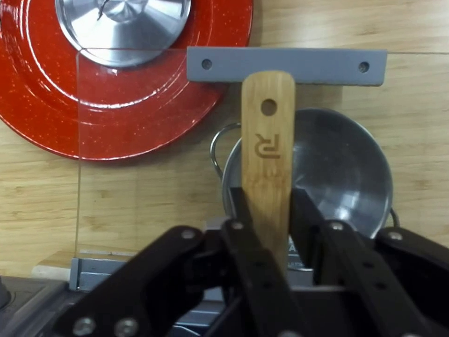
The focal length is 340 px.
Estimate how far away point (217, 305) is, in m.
0.238
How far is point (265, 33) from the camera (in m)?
0.300
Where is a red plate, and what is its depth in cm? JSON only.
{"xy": [19, 52], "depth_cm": 30.8}
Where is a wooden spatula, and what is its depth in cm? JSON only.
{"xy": [269, 85], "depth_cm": 15.5}
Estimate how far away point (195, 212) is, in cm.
30.8
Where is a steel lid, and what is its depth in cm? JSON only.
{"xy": [138, 26], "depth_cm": 30.0}
